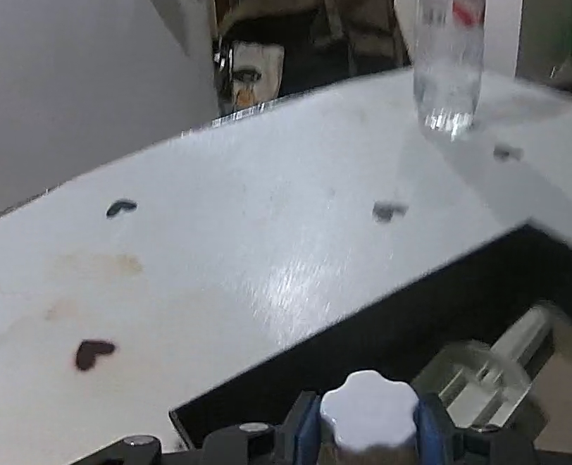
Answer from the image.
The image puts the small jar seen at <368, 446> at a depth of 121 mm.
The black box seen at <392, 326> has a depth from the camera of 219 mm.
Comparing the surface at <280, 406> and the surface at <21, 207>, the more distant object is the surface at <21, 207>.
